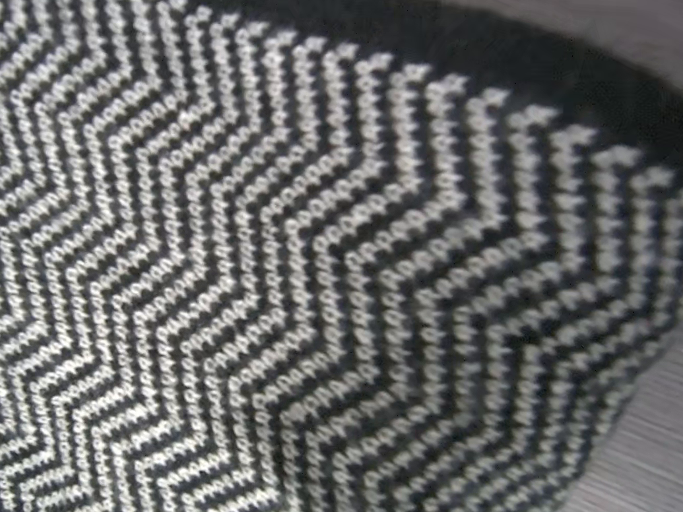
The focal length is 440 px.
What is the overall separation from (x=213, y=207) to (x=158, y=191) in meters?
0.018

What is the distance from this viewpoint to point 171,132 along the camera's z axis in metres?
0.127

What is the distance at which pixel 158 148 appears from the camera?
0.127 meters

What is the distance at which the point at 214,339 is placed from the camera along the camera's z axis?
5.07 inches

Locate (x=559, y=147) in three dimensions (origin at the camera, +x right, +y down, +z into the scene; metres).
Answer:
(0.051, -0.023, 0.122)

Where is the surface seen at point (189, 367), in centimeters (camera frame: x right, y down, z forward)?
(-4.8, 3.3, 13.0)

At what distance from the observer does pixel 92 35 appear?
0.418 ft

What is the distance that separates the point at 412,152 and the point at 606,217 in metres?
0.049

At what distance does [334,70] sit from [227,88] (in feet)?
0.098

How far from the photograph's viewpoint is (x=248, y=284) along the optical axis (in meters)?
0.127

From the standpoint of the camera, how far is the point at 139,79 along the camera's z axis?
5.01 inches

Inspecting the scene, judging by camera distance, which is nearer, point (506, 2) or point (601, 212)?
point (601, 212)

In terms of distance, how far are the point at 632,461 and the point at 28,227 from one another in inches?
8.06

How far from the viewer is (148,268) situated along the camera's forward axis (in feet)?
0.421

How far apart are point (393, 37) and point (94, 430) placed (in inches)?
5.75

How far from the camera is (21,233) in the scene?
0.428 ft

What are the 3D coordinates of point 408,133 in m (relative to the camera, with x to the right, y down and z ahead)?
(0.016, -0.029, 0.126)

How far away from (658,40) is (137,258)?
158mm

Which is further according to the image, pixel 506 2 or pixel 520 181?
pixel 506 2

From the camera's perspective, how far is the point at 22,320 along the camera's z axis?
0.433ft
